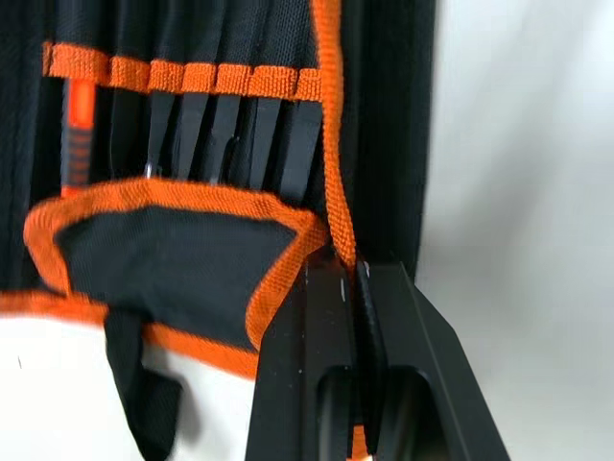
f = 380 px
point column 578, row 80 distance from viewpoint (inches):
3.8
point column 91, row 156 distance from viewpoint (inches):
5.2
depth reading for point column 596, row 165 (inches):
3.8
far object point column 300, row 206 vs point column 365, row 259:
point column 300, row 206
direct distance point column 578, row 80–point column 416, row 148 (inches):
1.7
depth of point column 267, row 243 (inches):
4.7
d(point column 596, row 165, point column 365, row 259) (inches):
2.7
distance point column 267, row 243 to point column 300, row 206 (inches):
0.6
